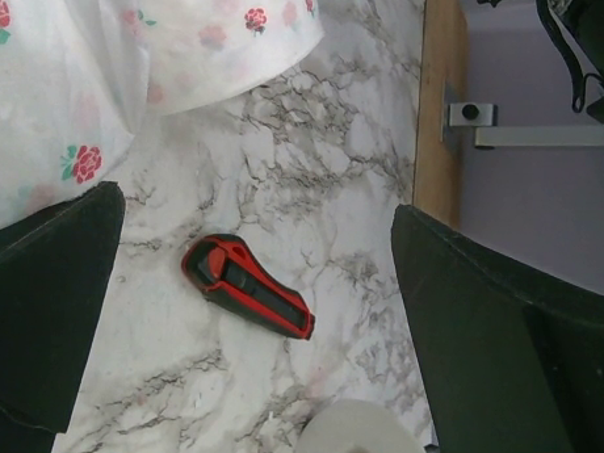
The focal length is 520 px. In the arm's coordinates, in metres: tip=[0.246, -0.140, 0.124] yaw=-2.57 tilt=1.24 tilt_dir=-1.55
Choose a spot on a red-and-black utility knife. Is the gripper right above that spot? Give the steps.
Red-and-black utility knife: pixel (221, 264)
Where the gripper would land: (9, 208)
Offset right in the picture ≈ 0.122 m
Offset up in the picture ≈ -0.037 m
Picture right, in the arm's axes = (cos(yaw), sin(yaw)) = (cos(-2.57), sin(-2.57)) = (-0.841, -0.541)
Picture up, in the arm's axes = (-sin(yaw), cos(yaw)) = (0.541, -0.841)
Move = offset right × picture right + offset up × picture up = 0.122 × (-0.841, -0.541) + (-0.037) × (0.541, -0.841) = (-0.123, -0.035) m
Goal = tip + move = (0.246, -0.140) + (-0.123, -0.035) = (0.123, -0.175) m
Length of the move = √((-0.123)² + (-0.035)²) = 0.128 m
Lined up (within 0.02 m)? 0.128 ≥ 0.02, so no
